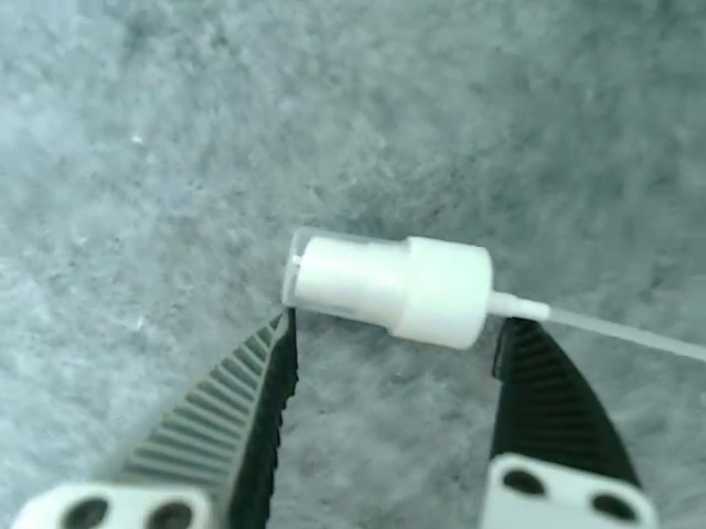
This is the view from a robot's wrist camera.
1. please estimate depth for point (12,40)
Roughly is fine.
100 mm.
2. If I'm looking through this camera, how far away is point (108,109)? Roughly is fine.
107 mm.
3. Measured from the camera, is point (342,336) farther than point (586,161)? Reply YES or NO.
YES.
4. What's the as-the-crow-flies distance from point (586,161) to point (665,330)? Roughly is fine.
55 mm.
